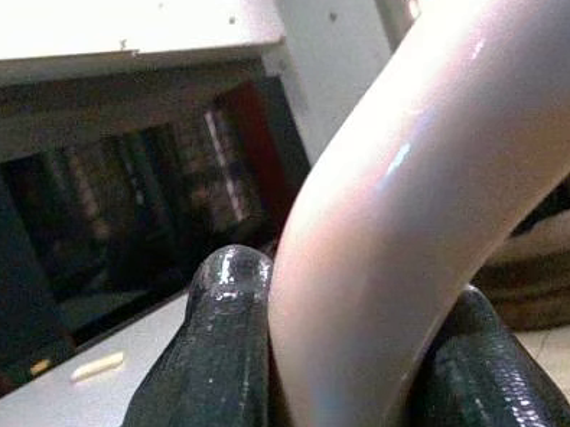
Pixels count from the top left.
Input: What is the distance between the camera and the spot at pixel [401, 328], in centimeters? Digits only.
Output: 6.3
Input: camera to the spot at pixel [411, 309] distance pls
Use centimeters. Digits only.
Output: 6.3
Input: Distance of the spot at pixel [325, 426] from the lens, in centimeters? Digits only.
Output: 6.7
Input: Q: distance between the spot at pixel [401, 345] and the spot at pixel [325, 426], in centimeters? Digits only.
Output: 1.3
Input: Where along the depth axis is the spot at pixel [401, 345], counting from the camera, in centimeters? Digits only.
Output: 6.4
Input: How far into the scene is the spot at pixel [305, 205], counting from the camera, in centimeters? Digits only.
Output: 7.0
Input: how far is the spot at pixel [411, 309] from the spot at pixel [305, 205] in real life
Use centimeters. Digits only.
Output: 1.8
